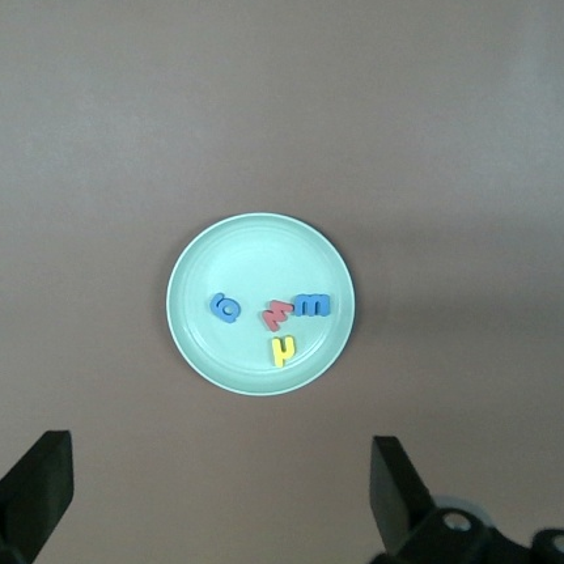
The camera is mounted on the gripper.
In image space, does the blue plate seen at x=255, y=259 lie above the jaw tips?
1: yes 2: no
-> 1: yes
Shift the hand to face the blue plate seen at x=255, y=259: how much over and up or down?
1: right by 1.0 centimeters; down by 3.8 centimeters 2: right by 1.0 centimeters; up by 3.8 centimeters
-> 2: right by 1.0 centimeters; up by 3.8 centimeters
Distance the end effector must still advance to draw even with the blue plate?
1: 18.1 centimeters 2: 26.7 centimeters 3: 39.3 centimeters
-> 3: 39.3 centimeters
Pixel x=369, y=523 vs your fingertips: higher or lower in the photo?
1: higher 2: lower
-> 2: lower
